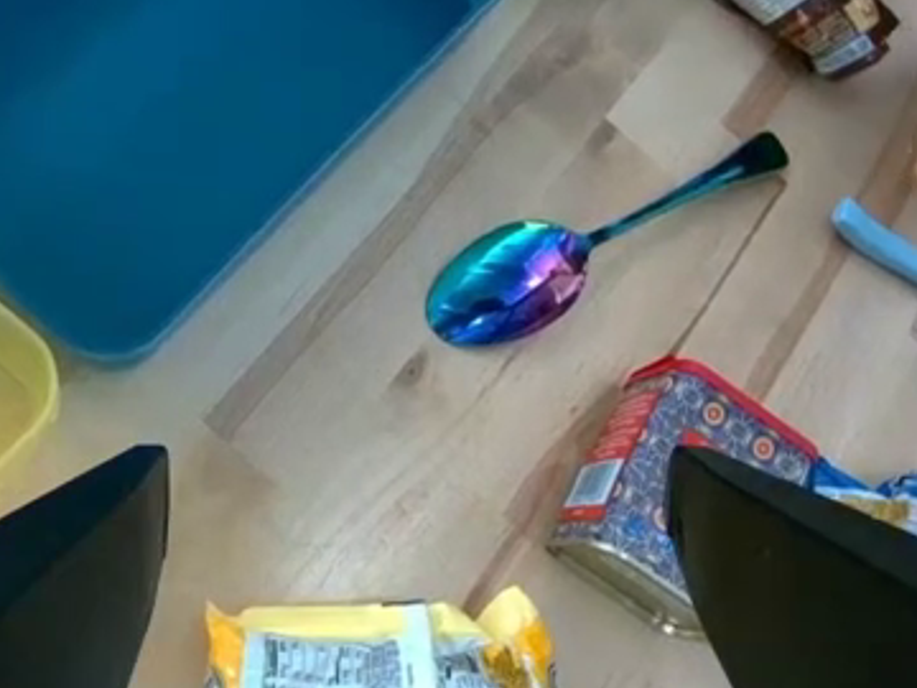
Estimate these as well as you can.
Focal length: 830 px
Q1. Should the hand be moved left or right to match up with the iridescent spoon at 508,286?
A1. For the iridescent spoon at 508,286, it's right.

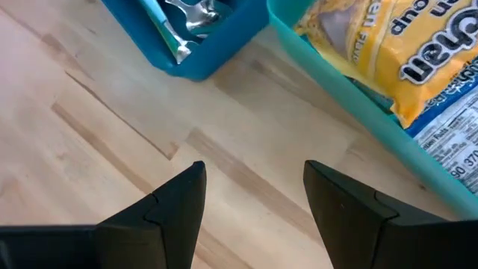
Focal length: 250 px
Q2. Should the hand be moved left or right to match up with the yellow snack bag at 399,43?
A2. For the yellow snack bag at 399,43, it's right.

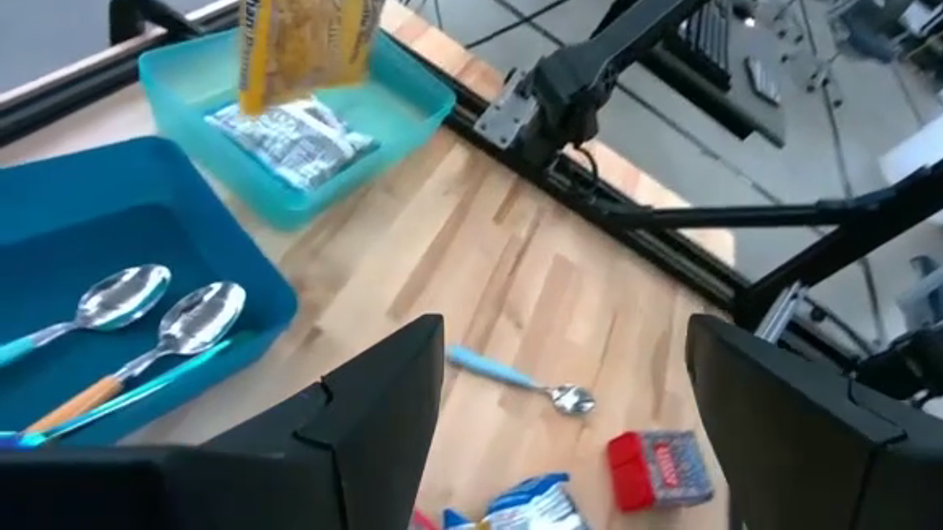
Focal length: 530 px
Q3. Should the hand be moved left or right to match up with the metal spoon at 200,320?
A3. For the metal spoon at 200,320, it's left.

